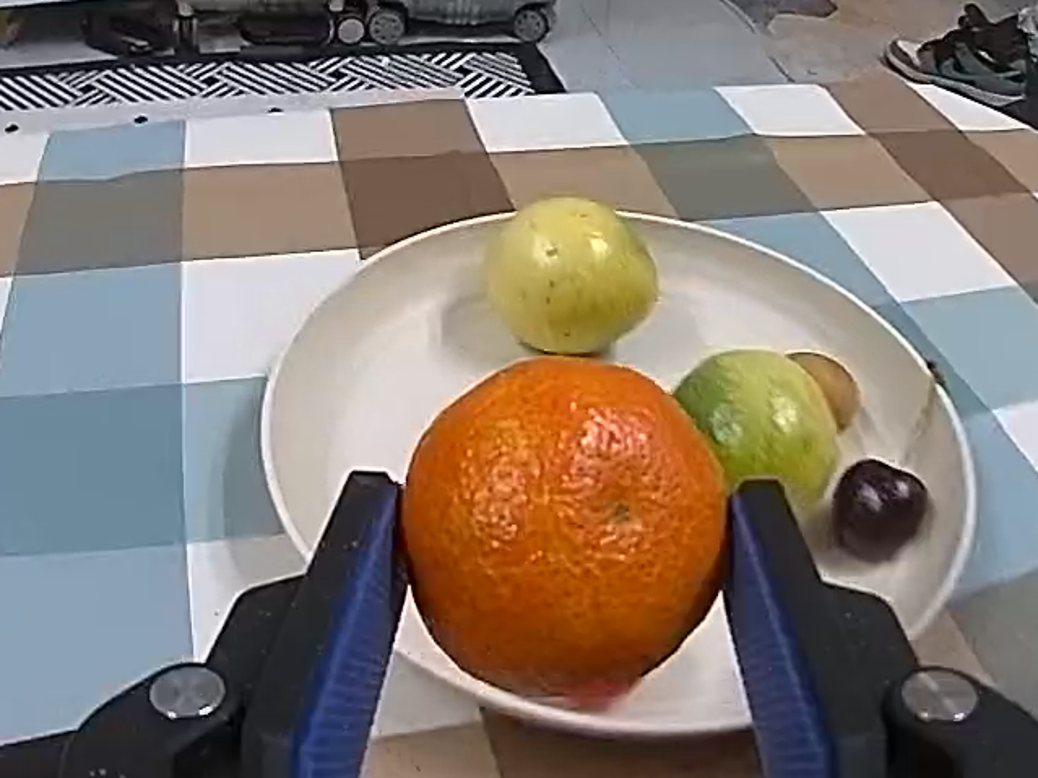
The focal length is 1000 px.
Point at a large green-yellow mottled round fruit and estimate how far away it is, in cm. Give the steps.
Pixel: (567, 270)
Edges: (519, 214), (618, 338)
Apparent span = sqrt((618 - 519)^2 + (338 - 214)^2) = 159 px
Real span ≈ 4.8 cm
Distance = focal length * real span / apparent span = 1000 * 4.8 / 159 = 30.2 cm
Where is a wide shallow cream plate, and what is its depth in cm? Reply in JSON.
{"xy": [413, 328], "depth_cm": 31.4}
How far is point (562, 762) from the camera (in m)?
0.207
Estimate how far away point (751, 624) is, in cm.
10.1
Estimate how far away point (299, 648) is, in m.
0.085
